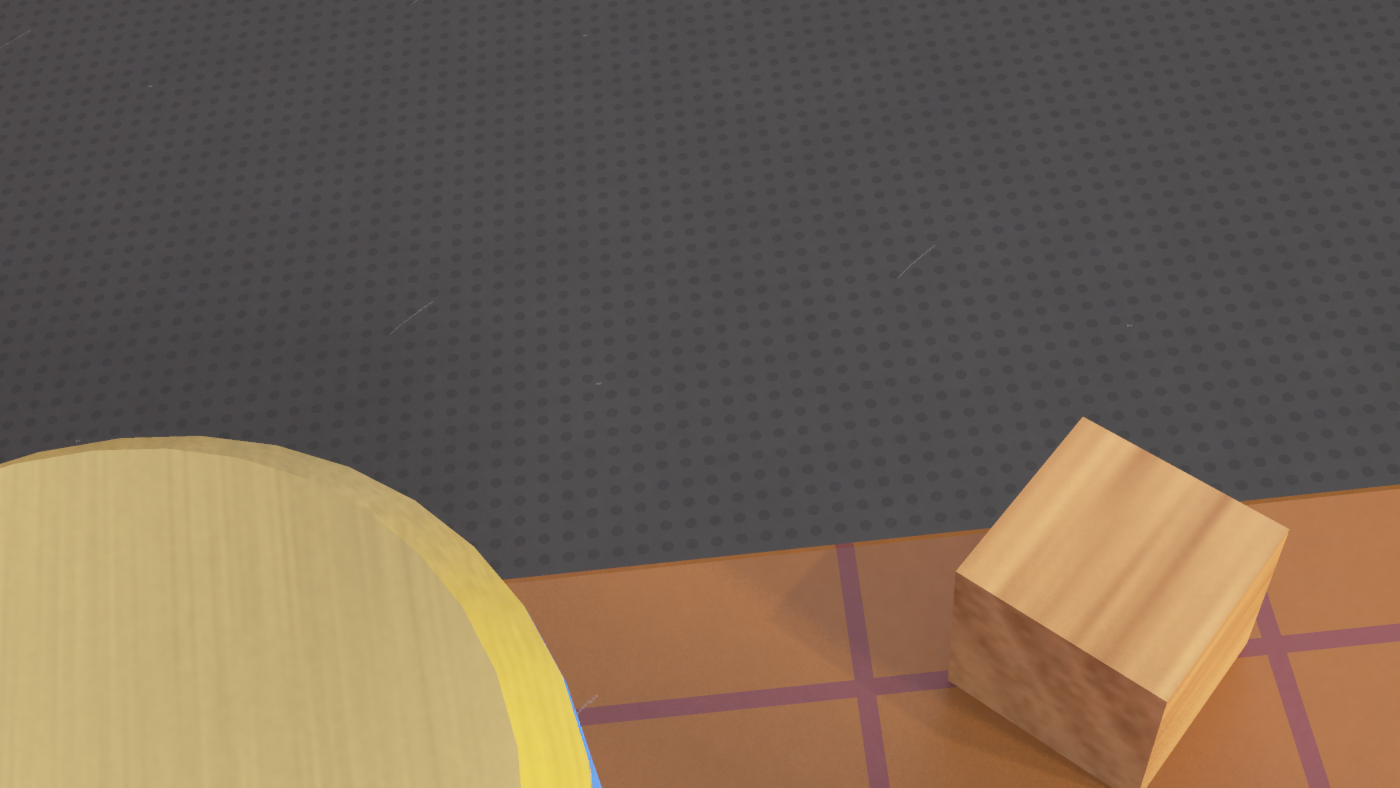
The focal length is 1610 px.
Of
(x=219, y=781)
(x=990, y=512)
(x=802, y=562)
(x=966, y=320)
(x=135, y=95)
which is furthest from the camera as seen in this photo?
(x=135, y=95)

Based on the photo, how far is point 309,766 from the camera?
10.4 centimetres

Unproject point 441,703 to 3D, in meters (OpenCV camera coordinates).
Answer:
(-0.017, 0.020, 0.105)

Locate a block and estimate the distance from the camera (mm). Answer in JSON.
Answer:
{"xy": [1109, 604], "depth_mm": 196}

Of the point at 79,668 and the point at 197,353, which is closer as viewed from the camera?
the point at 79,668

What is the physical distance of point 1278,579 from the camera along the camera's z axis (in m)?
0.23

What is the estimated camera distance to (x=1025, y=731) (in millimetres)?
218

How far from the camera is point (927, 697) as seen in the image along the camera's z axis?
0.22m

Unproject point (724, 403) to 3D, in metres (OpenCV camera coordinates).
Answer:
(0.016, 0.006, 1.058)

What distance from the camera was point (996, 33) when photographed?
1.25 m

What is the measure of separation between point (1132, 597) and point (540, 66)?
112.8 centimetres

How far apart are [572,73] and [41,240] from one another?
0.42 metres

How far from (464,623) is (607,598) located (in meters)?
0.13

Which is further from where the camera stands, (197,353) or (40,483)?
(197,353)

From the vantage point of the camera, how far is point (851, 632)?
0.754ft

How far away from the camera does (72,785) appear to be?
0.342 feet

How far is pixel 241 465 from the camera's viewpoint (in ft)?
0.39

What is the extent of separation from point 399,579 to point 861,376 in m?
0.96
